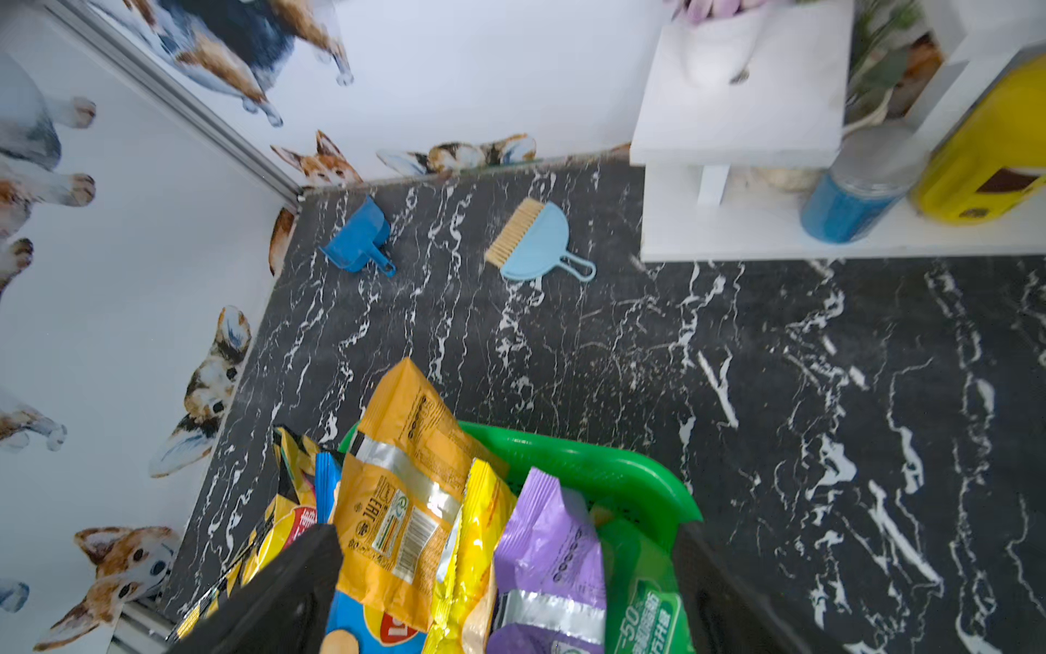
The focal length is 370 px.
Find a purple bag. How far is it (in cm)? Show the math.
Location: (549, 614)
Endpoints: (494, 559), (602, 566)
Size in the image = √((602 - 494)² + (566 - 559)²) = 108 px
Actual size ≈ 6.9 cm
Depth = focal length × actual size / size in the image = 370 × 6.9 / 108 = 23.6 cm
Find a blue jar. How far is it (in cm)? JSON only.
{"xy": [873, 173], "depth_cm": 31.7}
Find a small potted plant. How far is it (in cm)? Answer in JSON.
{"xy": [724, 23], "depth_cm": 26.6}
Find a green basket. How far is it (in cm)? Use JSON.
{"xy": [619, 475], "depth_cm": 32.8}
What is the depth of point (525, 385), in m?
0.470
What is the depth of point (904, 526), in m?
0.311
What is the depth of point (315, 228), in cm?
72.8
